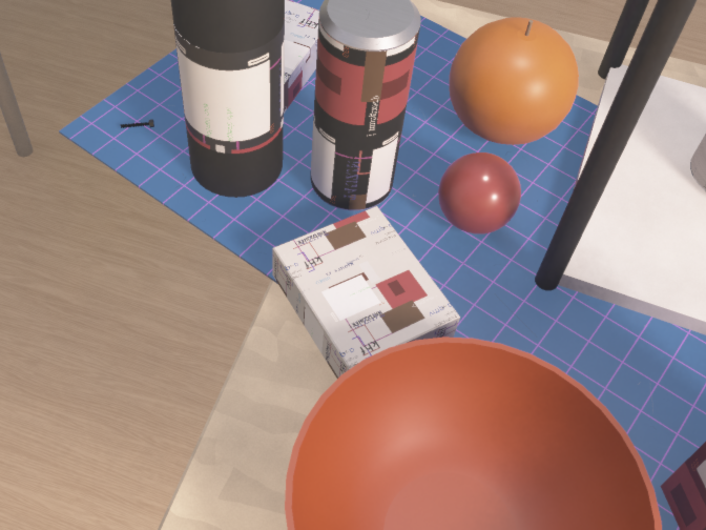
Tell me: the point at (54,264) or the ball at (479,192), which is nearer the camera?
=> ball at (479,192)
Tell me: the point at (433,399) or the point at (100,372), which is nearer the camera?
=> point at (433,399)
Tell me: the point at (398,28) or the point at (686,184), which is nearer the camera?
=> point at (398,28)
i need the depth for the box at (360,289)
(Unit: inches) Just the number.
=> 17.8
